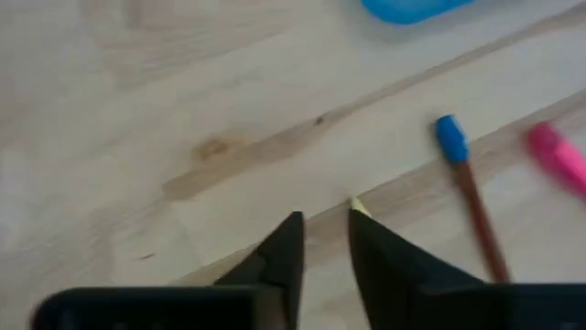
The point at (389, 236) closer than the point at (105, 182)? Reply YES or NO. Answer: YES.
The point at (558, 72) closer than the point at (70, 30)? Reply YES or NO. Answer: NO.
What distance is the point at (124, 269) from the camera at? No need to be exact. Reply in plain English. Answer: 15 cm, roughly.
what is distance between the point at (105, 182) and the point at (558, 72)
No need to be exact. Reply in plain English. Answer: roughly 25 cm
The point at (394, 156) — depth? No need to be exact. Reply in plain English. Answer: Estimated at 16 cm.
What's the depth of the point at (144, 146) in this frame? No need to be exact. Reply in plain English. Answer: 15 cm from the camera.
